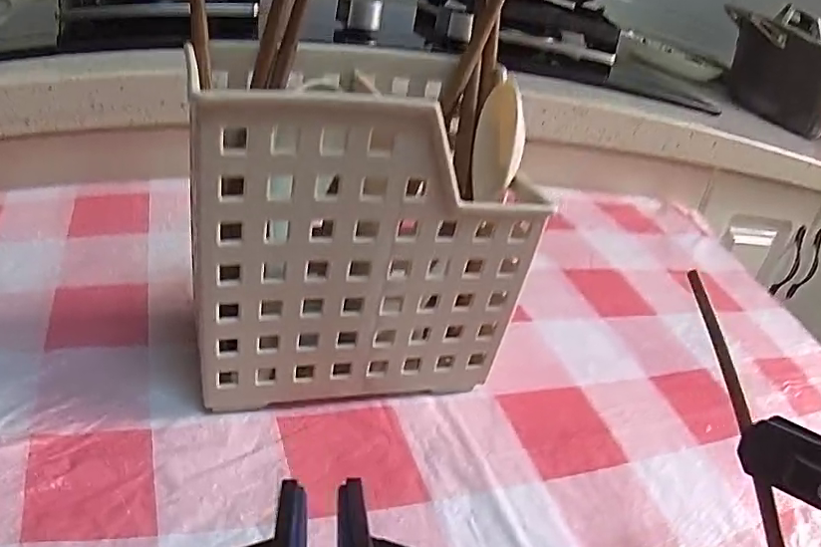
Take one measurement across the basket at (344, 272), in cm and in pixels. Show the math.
True size ≈ 15.9 cm
Opposite edges: (367, 52), (376, 395)
Size in the image = √((376 − 367)² + (395 − 52)²) = 343 px
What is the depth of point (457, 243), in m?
0.240
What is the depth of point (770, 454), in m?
0.156
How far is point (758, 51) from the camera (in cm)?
67.0
